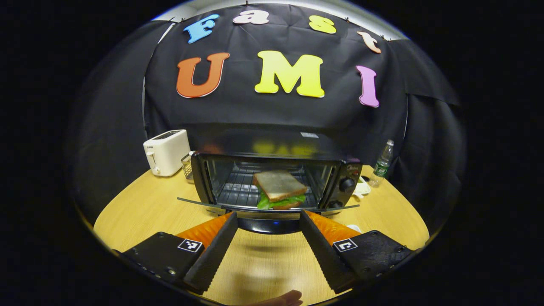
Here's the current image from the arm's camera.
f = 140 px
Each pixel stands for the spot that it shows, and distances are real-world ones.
1. How far is the spot at (352, 148) from the spot at (334, 180)? Reply in plain English.
The real-world distance between the spot at (352, 148) and the spot at (334, 180) is approximately 547 mm.
2. What's the distance to the spot at (365, 100) from the camera position? Reply in plain English.
The distance between the lens and the spot at (365, 100) is 530 mm.
3. Can you tell how far the spot at (334, 180) is from the camera? Reply in plain English.
The camera is separated from the spot at (334, 180) by 225 mm.
4. What's nearer the camera in this picture, the spot at (318, 71) or the spot at (242, 232)? Reply in plain English.
Measured from the camera, the closer of the spot at (318, 71) and the spot at (242, 232) is the spot at (242, 232).
5. What distance separates the spot at (222, 191) from the spot at (318, 71)? Reply in plain English.
In the real scene, the spot at (222, 191) and the spot at (318, 71) are separated by 693 mm, point to point.
6. Check the photo: how much farther is the spot at (222, 191) than the spot at (215, 227)? Reply in plain English.
The spot at (222, 191) is farther from the camera than the spot at (215, 227) by 217 mm.
7. I want to know how far the spot at (352, 148) is from the camera. Reply in plain English.
The depth of the spot at (352, 148) is 645 mm.
